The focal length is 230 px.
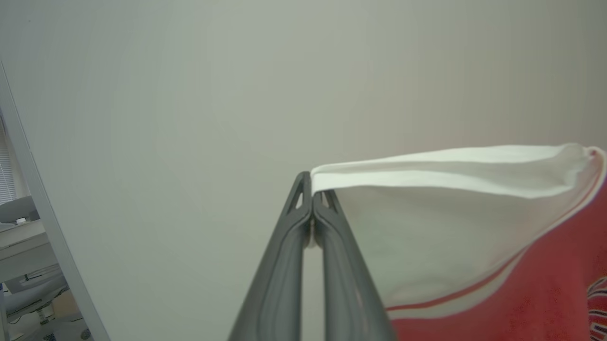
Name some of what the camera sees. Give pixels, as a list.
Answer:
- white sleeve (450, 175)
- garment (545, 270)

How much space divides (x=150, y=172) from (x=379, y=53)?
32.5 centimetres

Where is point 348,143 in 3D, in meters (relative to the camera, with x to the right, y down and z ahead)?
(0.057, -0.025, 0.285)

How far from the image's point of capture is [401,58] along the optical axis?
28.9 centimetres

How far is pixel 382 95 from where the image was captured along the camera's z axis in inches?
11.47

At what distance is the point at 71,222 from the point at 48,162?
0.270ft

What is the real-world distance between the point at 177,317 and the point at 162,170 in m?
0.200

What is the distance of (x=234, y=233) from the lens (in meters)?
0.287

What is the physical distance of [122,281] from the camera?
0.994ft

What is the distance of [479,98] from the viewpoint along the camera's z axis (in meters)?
0.277

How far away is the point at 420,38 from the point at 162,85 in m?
0.324

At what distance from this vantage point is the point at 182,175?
0.281m

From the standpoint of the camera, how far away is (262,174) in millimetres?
280

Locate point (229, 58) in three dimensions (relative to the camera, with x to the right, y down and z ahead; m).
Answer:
(-0.086, -0.126, 0.273)

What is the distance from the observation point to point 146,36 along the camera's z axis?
0.272m
